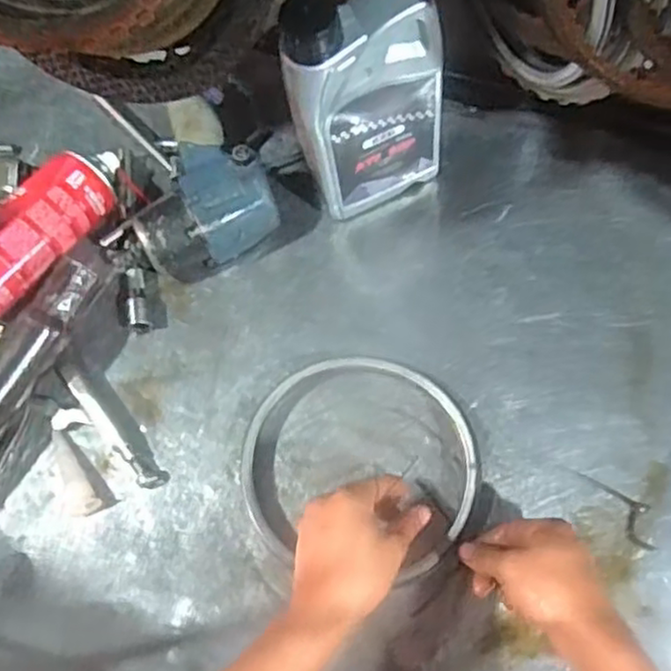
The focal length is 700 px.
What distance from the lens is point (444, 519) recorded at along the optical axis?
57.8 cm

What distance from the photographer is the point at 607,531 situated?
22.72 inches

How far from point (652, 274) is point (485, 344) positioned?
0.552 ft

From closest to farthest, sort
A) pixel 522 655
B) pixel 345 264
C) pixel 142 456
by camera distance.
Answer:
1. pixel 522 655
2. pixel 142 456
3. pixel 345 264

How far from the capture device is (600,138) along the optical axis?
68.9 cm

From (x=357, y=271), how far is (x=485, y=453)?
0.693ft

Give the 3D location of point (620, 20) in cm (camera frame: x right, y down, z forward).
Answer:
(16.8, -18.4, 42.5)

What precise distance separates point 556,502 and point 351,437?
185mm

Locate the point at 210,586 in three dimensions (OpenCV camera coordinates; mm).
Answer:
(-104, 211, 579)

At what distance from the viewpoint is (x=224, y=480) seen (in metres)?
0.611

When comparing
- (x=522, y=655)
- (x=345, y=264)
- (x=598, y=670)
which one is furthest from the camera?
(x=345, y=264)

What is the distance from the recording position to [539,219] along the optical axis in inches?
26.23

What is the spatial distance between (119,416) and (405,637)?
312 mm

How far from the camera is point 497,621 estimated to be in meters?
0.551

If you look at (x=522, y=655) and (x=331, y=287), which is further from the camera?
(x=331, y=287)

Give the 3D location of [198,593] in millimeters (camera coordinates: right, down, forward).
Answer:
(-114, 216, 578)

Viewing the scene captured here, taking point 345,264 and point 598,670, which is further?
point 345,264

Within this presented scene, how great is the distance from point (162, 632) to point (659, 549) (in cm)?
42.2

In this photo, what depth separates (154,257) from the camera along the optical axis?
0.641 meters

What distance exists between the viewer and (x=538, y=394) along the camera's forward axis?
620 millimetres

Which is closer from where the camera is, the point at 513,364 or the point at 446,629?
the point at 446,629

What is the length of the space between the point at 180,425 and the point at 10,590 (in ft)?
0.631

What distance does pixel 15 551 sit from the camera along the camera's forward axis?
1.969ft
